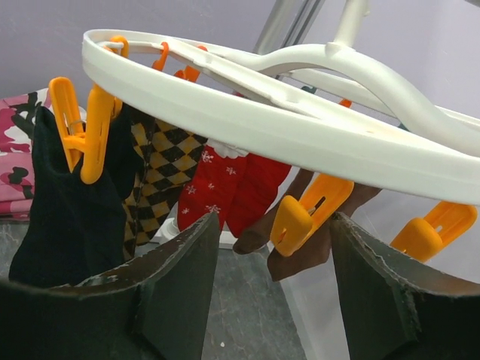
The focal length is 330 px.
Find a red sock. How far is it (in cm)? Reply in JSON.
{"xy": [207, 195], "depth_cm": 49.1}
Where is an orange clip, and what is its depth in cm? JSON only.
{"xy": [429, 233], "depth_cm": 13.0}
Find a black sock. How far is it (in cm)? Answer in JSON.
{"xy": [69, 250], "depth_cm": 26.5}
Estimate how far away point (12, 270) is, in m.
0.287
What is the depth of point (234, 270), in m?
0.633
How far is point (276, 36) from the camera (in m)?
0.375
